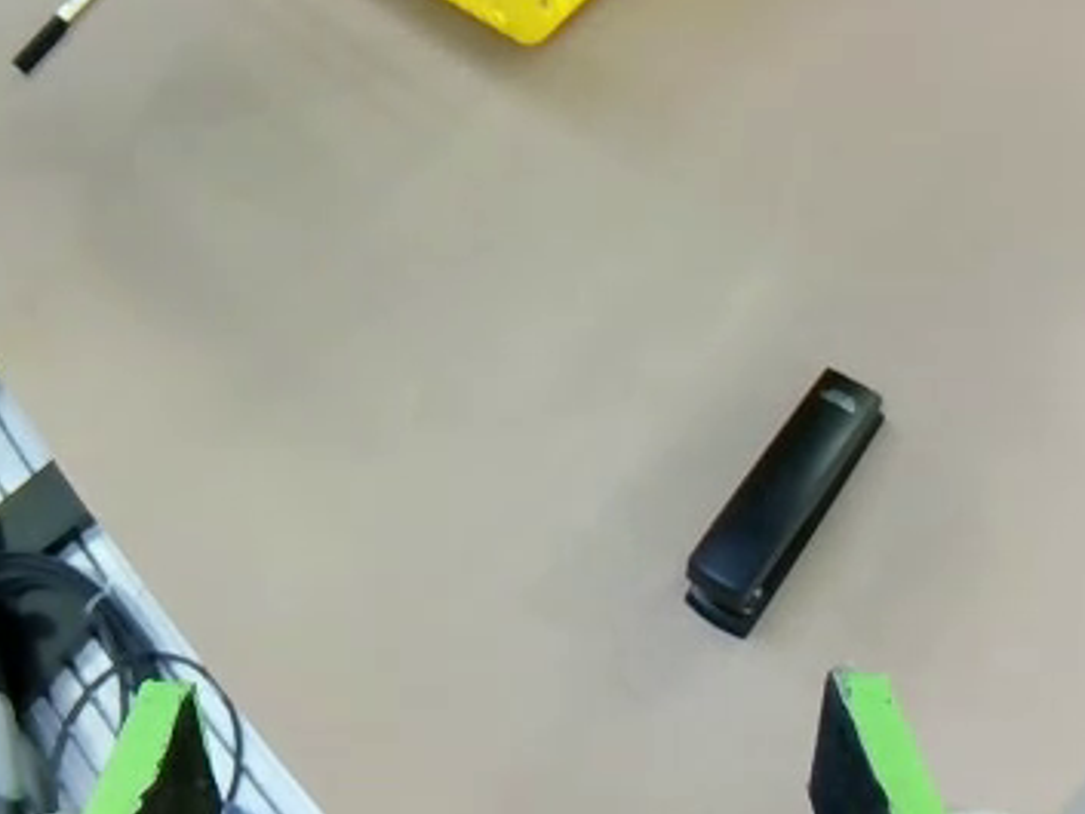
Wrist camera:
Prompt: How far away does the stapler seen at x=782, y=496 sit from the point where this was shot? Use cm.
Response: 43.9 cm.

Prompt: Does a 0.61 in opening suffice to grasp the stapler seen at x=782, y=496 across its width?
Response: Nope.

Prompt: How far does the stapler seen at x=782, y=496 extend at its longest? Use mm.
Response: 119 mm.

